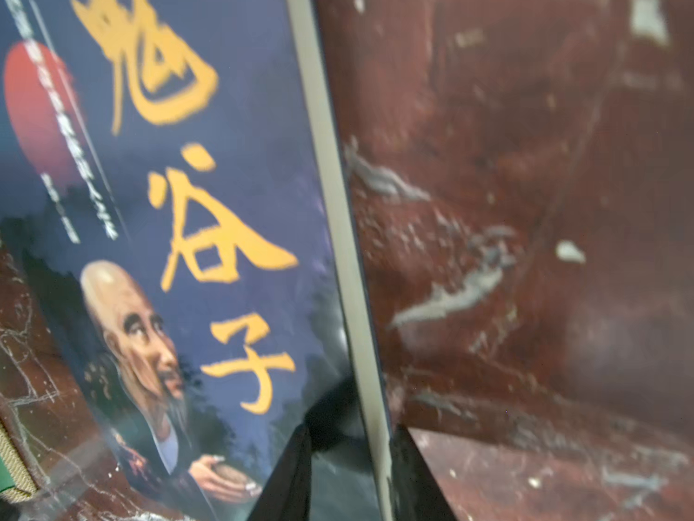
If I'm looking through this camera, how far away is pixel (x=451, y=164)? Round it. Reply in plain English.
The depth of pixel (x=451, y=164) is 7 cm.
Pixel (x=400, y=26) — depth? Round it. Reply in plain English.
Measured from the camera, pixel (x=400, y=26) is 7 cm away.
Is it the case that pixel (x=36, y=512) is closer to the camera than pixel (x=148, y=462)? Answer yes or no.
No
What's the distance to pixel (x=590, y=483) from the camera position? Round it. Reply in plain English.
Pixel (x=590, y=483) sits 9 cm from the camera.
